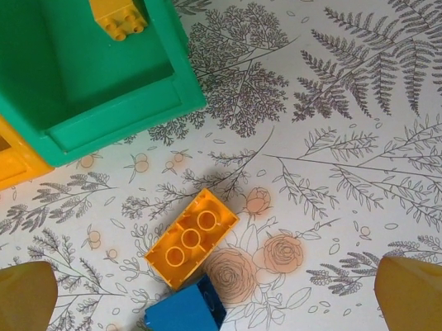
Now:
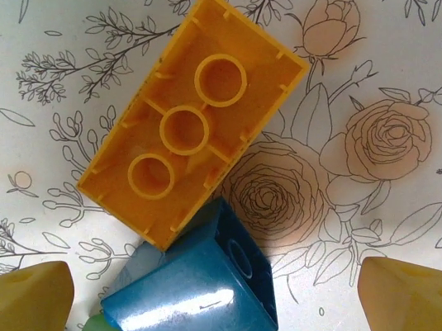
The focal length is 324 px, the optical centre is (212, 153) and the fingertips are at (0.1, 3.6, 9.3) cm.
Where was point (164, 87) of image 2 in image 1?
[185, 220]
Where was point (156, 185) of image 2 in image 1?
[176, 260]
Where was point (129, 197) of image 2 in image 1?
[164, 264]
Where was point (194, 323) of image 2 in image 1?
[184, 322]
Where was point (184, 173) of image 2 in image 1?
[189, 257]
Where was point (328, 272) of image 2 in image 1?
[255, 321]
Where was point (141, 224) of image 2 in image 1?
[167, 277]
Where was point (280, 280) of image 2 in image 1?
[231, 323]
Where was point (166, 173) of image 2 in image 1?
[181, 256]
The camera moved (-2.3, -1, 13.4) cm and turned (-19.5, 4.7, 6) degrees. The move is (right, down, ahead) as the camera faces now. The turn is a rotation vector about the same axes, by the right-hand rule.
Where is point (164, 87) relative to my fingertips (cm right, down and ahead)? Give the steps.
Match in image 1: (185, 220)
Lens distortion: small
With the camera's turn undone = (185, 220) rotated by (19.5, -4.7, -6) degrees = (160, 113)
Parallax in y = 113 − 87 = 26 px
Pixels from centre = 113 − 153 = -40 px
Depth = (focal length × move down − pixels from centre × move ahead) ÷ parallax = (324 × (-1) − (-40) × 13.4) ÷ 26 = (-324 − (-536)) ÷ 26 = 212 ÷ 26 = 8.2 cm
Right of the camera = (x − centre x) × depth ÷ focal length = (164 − 212) × 8.2 ÷ 324 = -1.2 cm
Down from the camera = (y − centre y) × depth ÷ focal length = (87 − 153) × 8.2 ÷ 324 = -1.7 cm
Offset = (right, down, depth) − fingertips = (-1.2, -1.7, 8.2) − (0.1, 3.6, 9.3) = (-1.3, -5.3, -1.1) cm
Between the fingers? no
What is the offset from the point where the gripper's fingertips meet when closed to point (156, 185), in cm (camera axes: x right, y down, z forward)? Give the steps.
Match in image 1: (176, 260)
Lens distortion: small
With the camera's turn undone = (176, 260) rotated by (19.5, -4.7, -6) degrees = (157, 151)
Parallax in y = 151 − 185 = -34 px
Pixels from centre = 151 − 153 = -2 px
Depth = (focal length × move down − pixels from centre × move ahead) ÷ parallax = (324 × (-1) − (-2) × 13.4) ÷ (-34) = (-324 − (-26.8)) ÷ (-34) = -297.2 ÷ (-34) = 8.7 cm
Right of the camera = (x − centre x) × depth ÷ focal length = (156 − 212) × 8.7 ÷ 324 = -1.5 cm
Down from the camera = (y − centre y) × depth ÷ focal length = (185 − 153) × 8.7 ÷ 324 = 0.9 cm
Offset = (right, down, depth) − fingertips = (-1.5, 0.9, 8.7) − (0.1, 3.6, 9.3) = (-1.6, -2.7, -0.6) cm
Between the fingers? no
